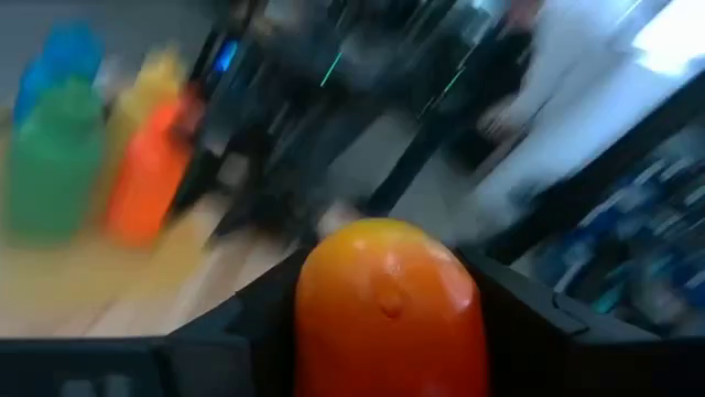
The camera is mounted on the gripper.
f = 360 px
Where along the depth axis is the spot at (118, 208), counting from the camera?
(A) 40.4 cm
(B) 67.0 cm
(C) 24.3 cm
(A) 40.4 cm

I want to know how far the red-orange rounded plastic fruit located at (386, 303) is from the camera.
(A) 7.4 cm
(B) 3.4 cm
(A) 7.4 cm

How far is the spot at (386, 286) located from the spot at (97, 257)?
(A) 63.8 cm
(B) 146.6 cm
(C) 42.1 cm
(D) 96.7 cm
(C) 42.1 cm

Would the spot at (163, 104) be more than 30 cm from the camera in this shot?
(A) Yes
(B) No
(A) Yes

